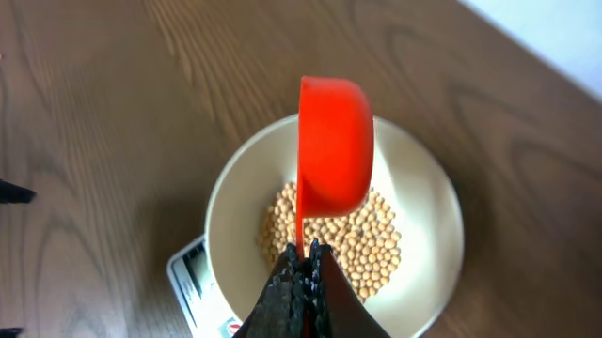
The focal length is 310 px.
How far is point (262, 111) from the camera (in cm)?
36.1
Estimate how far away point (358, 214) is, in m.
0.26
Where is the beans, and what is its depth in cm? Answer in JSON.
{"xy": [362, 236], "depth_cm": 24.9}
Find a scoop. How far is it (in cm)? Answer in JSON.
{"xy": [331, 145], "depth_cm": 10.8}
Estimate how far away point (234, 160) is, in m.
0.23
